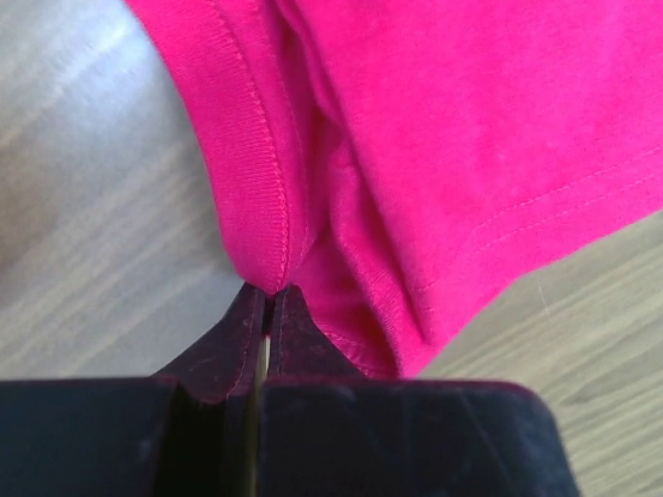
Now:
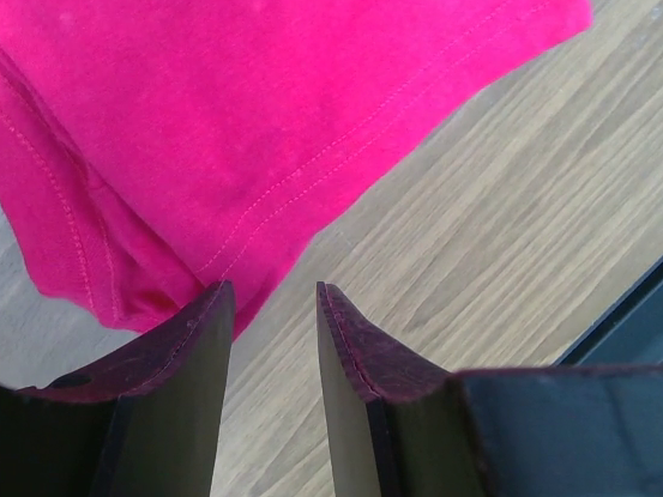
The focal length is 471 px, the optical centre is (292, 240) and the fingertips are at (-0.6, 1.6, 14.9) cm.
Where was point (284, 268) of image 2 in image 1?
[482, 304]
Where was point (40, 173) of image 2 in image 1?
[264, 150]
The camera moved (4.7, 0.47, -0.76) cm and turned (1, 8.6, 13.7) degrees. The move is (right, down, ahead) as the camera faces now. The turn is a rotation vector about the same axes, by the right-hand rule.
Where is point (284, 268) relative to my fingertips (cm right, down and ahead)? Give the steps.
In image 1: (482, 304)
Lens distortion: small
Without the rotation = (482, 304) rotated by (-1, -8.6, -13.7) degrees = (415, 272)
Shift in x = 415 − 284 = 131 px
Pixels from centre = 415 − 292 = 123 px
Depth = (focal length × move right − pixels from centre × move ahead) / shift = (471 × 4.7 − 123 × (-0.76)) / 131 = (2213.7 − (-93.48)) / 131 = 2307.18 / 131 = 17.6 cm
Right of the camera = (x − centre x) × depth / focal length = (284 − 292) × 17.6 / 471 = -0.3 cm
Down from the camera = (y − centre y) × depth / focal length = (268 − 240) × 17.6 / 471 = 1.0 cm
Offset = (right, down, depth) − fingertips = (-0.3, 1.0, 17.6) − (-0.6, 1.6, 14.9) = (0.3, -0.6, 2.7) cm
Would closing now pinch that exact spot? no
